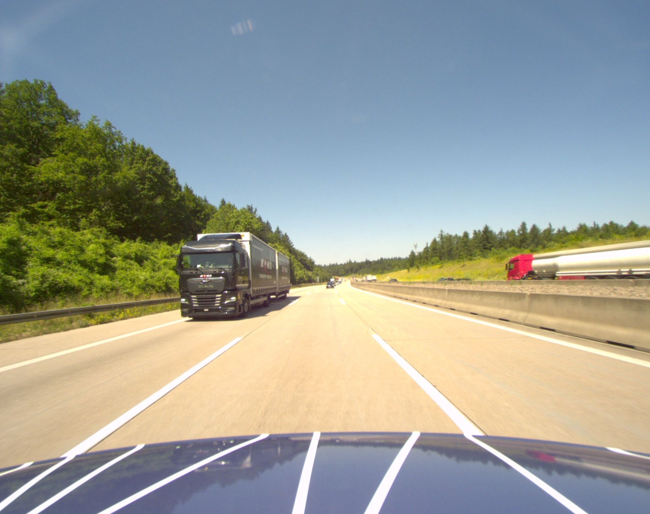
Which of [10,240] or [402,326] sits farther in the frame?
[10,240]

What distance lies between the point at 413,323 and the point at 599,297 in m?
5.35

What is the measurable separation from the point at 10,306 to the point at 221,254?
30.6 ft

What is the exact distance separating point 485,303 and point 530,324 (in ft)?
8.92

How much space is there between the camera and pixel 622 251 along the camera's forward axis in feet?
65.4

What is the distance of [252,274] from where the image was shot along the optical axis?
14322 millimetres

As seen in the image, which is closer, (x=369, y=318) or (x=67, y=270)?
(x=369, y=318)

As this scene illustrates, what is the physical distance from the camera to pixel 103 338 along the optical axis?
909cm

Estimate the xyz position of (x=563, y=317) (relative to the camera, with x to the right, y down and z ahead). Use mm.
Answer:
(6276, 1624, 7812)

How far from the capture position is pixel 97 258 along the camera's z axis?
19.6 m

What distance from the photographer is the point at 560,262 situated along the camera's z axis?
24.9 metres

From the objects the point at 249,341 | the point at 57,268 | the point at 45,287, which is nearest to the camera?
the point at 249,341

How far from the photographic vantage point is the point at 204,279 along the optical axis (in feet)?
39.1

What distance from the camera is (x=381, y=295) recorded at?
31.1 metres

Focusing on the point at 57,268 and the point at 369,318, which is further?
the point at 57,268

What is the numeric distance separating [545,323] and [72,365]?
39.4ft

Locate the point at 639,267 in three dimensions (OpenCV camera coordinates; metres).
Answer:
(19.29, 0.74, 18.67)

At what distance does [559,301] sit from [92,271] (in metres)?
24.7

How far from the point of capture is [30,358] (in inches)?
263

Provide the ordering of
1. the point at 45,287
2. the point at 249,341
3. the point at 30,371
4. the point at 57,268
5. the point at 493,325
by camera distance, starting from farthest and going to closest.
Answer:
the point at 57,268 → the point at 45,287 → the point at 493,325 → the point at 249,341 → the point at 30,371

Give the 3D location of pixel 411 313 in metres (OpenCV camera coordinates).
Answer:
(4.16, 2.78, 14.15)

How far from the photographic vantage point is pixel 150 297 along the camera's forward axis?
21.2 meters

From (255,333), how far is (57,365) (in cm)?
494
